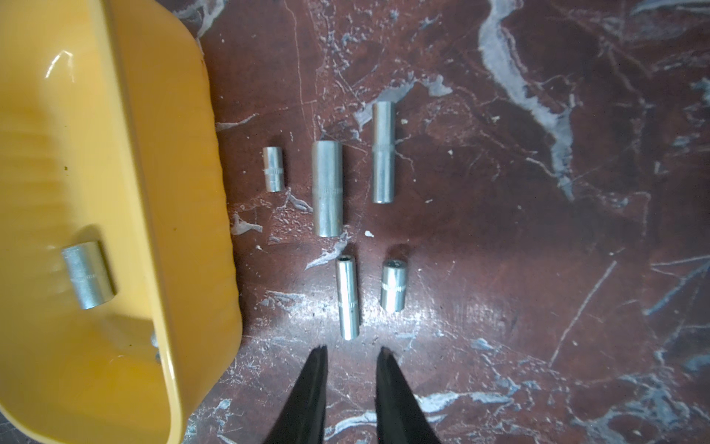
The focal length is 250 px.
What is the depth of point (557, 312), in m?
0.130
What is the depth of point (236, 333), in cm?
16.7
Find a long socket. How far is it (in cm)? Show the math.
Pixel: (326, 153)
Edge pixels: (312, 189), (342, 188)
Span in the image = sqrt((342 - 312)**2 + (189 - 188)**2) = 30 px
Physical span ~ 1.6 cm
Distance = focal length * physical span / span in the image = 250 * 1.6 / 30 = 13.3 cm
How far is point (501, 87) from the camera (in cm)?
11.9
